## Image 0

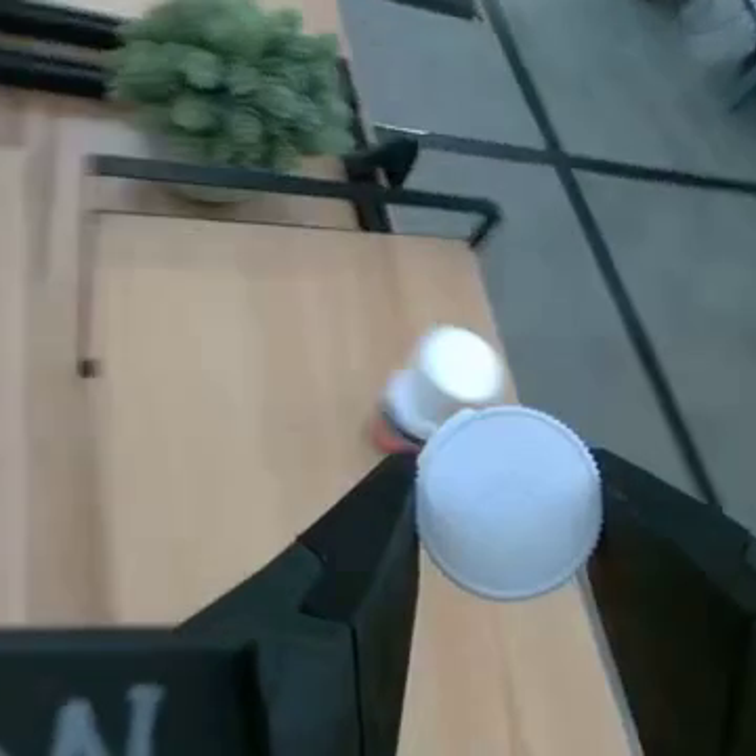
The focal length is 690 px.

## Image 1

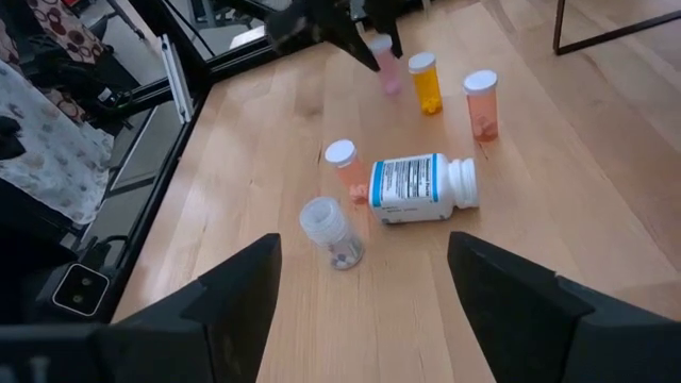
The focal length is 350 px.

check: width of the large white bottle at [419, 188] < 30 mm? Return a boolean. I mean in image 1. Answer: False
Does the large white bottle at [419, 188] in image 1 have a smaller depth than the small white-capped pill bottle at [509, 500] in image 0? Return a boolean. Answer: False
